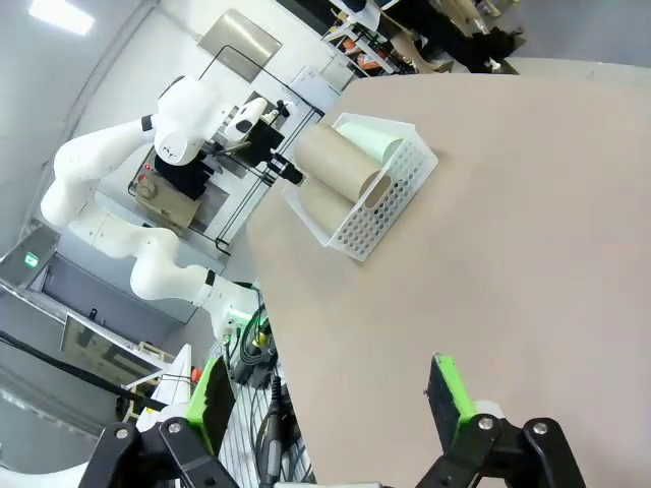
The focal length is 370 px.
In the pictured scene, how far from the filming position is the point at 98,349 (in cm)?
101.5

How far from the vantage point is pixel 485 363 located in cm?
31.2

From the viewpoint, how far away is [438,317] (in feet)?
1.26

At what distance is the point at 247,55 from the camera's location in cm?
347.6

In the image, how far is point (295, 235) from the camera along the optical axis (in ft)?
2.61

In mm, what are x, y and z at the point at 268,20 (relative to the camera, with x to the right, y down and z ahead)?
(-649, -2556, 3387)

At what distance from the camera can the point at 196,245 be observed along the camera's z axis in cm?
394.0

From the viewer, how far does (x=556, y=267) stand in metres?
0.30

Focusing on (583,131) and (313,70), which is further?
(313,70)

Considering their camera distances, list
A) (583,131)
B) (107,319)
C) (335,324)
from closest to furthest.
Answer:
(583,131) < (335,324) < (107,319)

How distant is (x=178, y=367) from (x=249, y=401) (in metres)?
0.53

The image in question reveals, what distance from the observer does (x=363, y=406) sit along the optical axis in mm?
402

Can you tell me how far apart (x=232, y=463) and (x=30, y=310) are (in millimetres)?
3349

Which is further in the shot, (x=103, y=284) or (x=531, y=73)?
(x=103, y=284)

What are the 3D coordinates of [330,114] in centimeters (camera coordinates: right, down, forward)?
(0.6, -43.6, 107.2)

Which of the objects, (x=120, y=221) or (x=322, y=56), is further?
(x=322, y=56)

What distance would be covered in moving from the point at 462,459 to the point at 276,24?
168.53 inches

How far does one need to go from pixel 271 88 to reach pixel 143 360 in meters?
3.47

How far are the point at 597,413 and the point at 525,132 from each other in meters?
0.34

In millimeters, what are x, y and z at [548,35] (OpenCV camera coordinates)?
(1328, -1337, 1643)

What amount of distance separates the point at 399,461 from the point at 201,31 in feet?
13.44

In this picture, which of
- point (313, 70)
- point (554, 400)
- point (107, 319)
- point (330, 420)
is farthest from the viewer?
point (107, 319)

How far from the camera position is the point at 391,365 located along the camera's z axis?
0.41 metres
